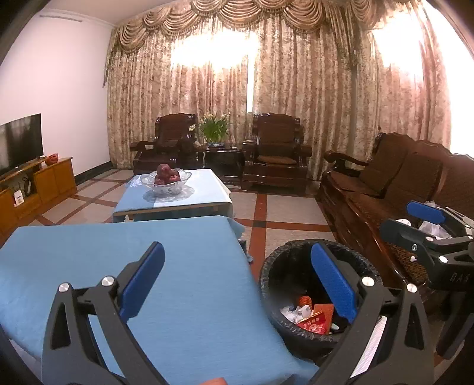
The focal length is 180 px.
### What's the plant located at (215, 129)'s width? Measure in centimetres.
Maybe 40.1 centimetres.

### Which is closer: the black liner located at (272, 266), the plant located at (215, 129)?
The nearer one is the black liner.

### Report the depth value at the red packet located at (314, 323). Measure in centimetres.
39.6 centimetres or so.

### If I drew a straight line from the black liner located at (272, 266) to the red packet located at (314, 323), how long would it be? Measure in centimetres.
Best guess: 23.4 centimetres.

